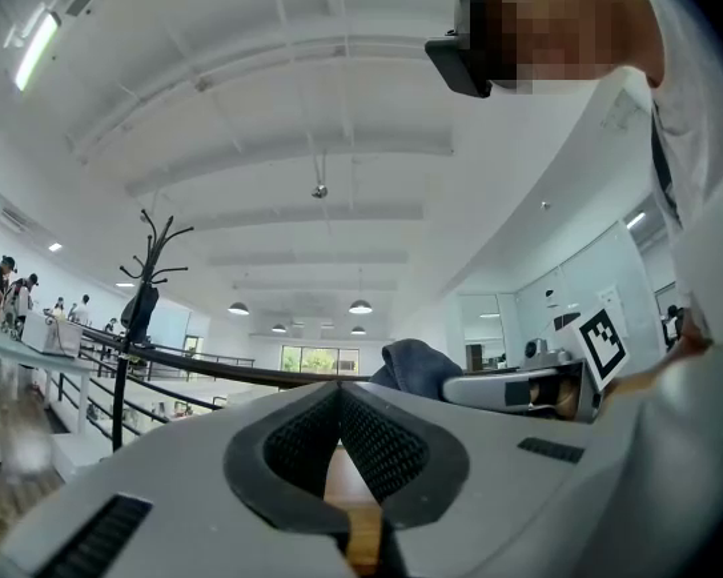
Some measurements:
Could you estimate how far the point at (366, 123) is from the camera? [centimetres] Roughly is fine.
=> 252 centimetres.
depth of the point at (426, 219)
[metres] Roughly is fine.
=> 4.37 metres.
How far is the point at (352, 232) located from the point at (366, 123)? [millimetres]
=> 2519 millimetres.
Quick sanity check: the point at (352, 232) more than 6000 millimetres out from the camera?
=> No.
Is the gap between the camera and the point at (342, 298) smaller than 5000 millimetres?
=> No.
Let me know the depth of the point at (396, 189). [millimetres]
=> 3743 millimetres.
